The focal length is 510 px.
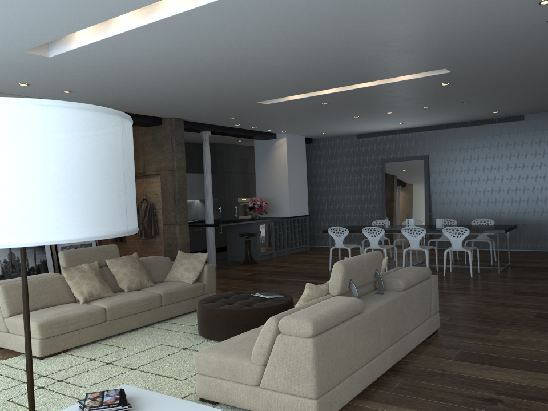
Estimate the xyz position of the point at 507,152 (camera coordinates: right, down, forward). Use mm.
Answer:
(5229, -1181, 11413)

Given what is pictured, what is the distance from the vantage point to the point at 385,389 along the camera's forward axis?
147 inches

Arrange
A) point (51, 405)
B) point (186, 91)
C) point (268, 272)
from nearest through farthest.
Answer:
point (51, 405) → point (186, 91) → point (268, 272)

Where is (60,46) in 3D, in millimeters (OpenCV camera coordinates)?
(-2150, -1603, 5082)

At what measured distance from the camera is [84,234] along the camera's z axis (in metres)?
1.34

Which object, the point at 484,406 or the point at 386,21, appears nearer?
the point at 484,406

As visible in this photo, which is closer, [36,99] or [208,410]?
[36,99]

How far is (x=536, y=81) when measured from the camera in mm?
7643

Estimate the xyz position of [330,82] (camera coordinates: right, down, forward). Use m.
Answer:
(0.79, -1.70, 7.03)

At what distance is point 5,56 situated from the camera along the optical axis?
16.7ft

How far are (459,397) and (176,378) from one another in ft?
7.08

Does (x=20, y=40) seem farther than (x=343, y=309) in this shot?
Yes

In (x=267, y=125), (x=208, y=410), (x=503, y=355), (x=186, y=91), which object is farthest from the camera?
(x=267, y=125)

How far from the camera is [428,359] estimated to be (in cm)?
434

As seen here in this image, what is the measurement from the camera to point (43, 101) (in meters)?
1.27

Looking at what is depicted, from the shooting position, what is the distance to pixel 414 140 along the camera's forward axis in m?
12.6

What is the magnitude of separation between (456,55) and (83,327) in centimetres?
509

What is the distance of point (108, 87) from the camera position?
6679 millimetres

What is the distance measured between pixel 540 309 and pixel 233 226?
717cm

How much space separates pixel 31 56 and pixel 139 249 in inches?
217

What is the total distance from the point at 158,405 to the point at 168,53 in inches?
141

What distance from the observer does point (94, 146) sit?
1374 mm

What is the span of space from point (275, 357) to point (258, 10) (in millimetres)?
2762
